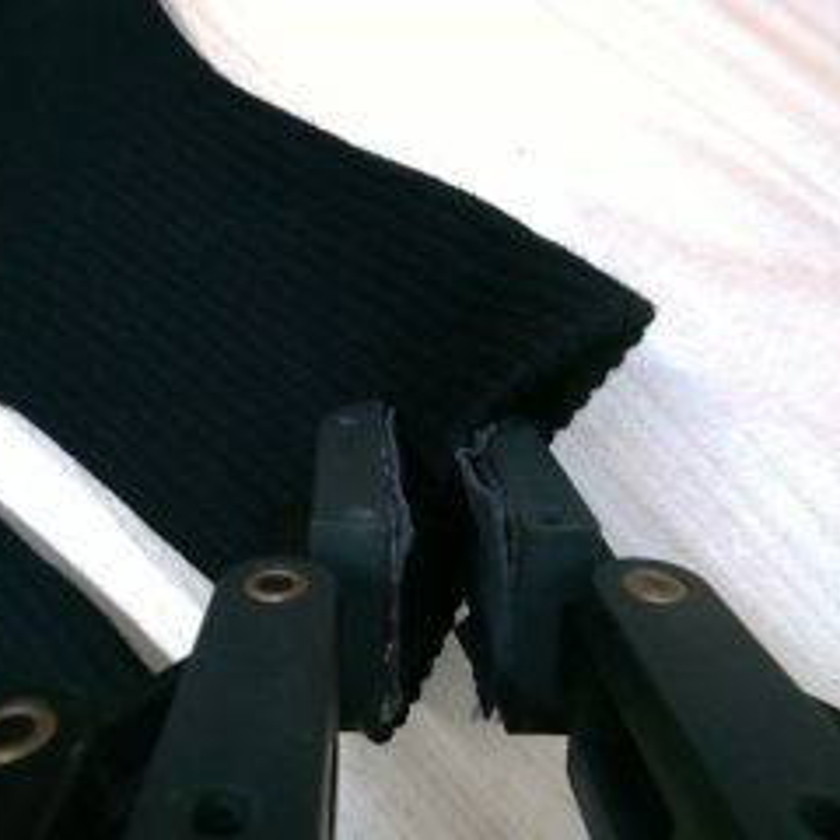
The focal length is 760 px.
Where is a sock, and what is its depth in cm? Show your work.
Position in the image: (134, 260)
Endpoints: (49, 431), (250, 98)
Apparent span = √((250 − 49)² + (431 − 98)²) = 389 px
Actual span ≈ 6.8 cm
Distance = focal length × actual span / apparent span = 760 × 6.8 / 389 = 13.3 cm
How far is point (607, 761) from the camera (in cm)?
6.4
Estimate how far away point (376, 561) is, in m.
0.078
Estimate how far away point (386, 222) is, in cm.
11.6
